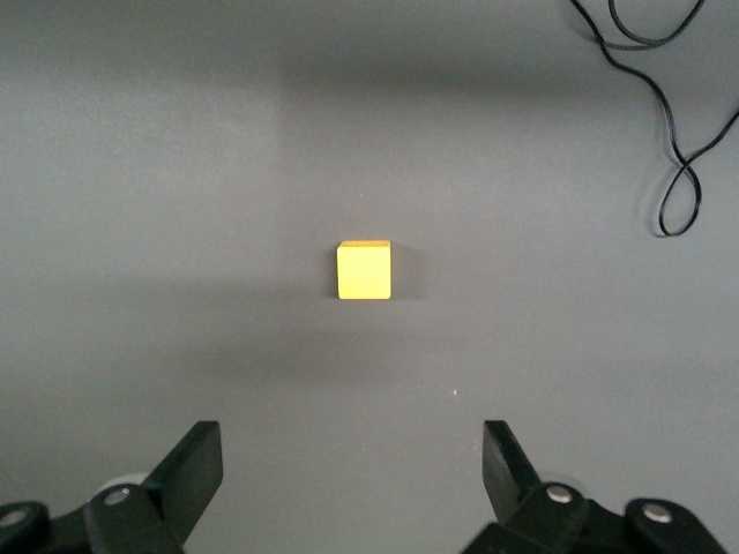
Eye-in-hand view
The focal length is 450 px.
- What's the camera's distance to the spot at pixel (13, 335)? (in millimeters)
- 486 millimeters
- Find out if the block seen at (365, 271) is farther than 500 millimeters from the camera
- Nope
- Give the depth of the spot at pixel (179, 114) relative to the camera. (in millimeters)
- 439 millimeters
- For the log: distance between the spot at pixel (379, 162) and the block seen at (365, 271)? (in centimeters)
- 11.5 centimeters
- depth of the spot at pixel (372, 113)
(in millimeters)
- 437 millimeters
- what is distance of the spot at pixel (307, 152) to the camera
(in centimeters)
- 44.4 centimeters
